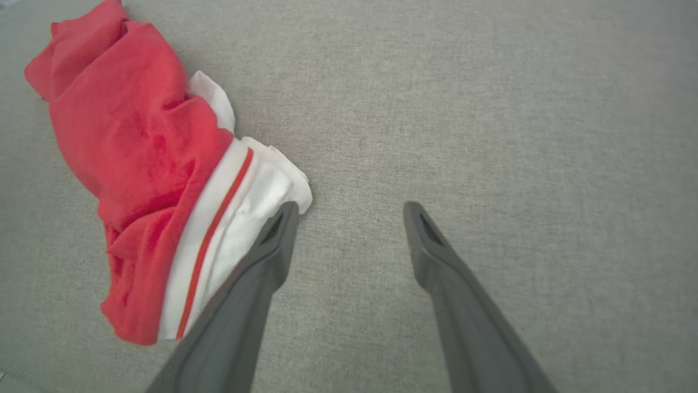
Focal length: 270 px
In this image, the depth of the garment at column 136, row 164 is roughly 147mm.
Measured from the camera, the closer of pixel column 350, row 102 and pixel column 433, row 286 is pixel column 433, row 286.
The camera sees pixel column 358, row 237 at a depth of 166mm.
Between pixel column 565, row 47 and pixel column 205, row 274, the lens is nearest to pixel column 205, row 274.
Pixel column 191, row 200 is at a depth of 131mm.
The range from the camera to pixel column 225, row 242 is 142mm.
